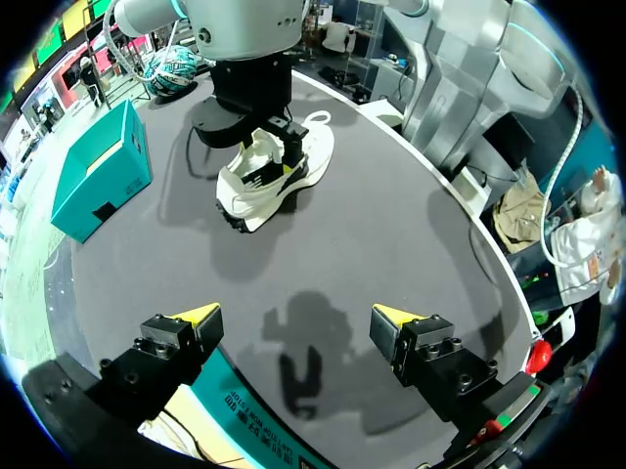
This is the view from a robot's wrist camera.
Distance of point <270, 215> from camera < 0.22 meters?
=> No.
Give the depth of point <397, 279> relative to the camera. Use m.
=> It's roughly 0.342 meters from the lens.
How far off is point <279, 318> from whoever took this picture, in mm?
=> That's 306 millimeters.
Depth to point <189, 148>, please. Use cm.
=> 44.5 centimeters, roughly.
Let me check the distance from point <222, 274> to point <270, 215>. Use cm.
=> That's roughly 13.5 centimeters.
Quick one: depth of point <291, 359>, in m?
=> Around 0.279 meters.
